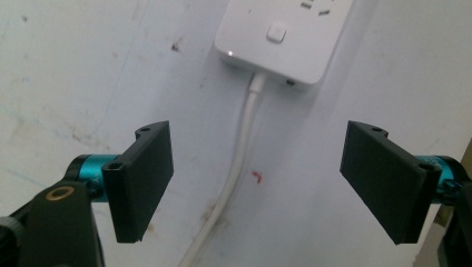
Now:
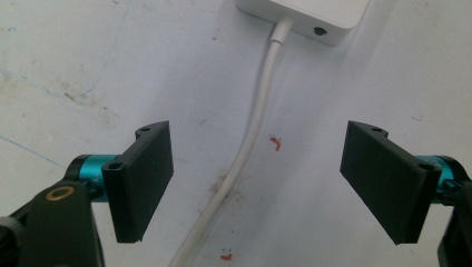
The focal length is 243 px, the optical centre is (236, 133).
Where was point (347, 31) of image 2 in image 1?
[313, 85]
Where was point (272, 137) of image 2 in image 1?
[253, 171]
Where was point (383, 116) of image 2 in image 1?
hidden
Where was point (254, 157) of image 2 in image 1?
[239, 189]
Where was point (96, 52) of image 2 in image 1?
[99, 99]
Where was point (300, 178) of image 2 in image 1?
[279, 207]
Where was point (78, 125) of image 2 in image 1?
hidden
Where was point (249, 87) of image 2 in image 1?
[233, 128]
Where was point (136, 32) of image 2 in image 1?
[133, 81]
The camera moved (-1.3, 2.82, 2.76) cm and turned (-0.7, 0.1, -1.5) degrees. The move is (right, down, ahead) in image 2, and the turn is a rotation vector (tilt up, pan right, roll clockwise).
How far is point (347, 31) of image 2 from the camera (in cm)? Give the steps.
Match in image 1: (313, 85)
Lens distortion: small
Corrected for the turn = (313, 85) rotated by (0.7, -0.1, 1.5) degrees = (314, 84)
Shift in y = 84 − 31 = 53 px
Pixels from centre = 84 − 133 = -49 px
Depth = (focal length × move down − pixels from centre × move ahead) ÷ shift = (243 × 2.82 − (-49) × 2.76) ÷ 53 = (685.26 − (-135.24)) ÷ 53 = 820.5 ÷ 53 = 15.5 cm
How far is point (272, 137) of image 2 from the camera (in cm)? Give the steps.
Match in image 1: (253, 171)
Lens distortion: small
Corrected for the turn = (253, 171) rotated by (0.7, -0.1, 1.5) degrees = (252, 168)
Shift in y = 168 − 137 = 31 px
Pixels from centre = 168 − 133 = 35 px
Depth = (focal length × move down − pixels from centre × move ahead) ÷ shift = (243 × 2.82 − 35 × 2.76) ÷ 31 = (685.26 − 96.6) ÷ 31 = 588.66 ÷ 31 = 19.0 cm
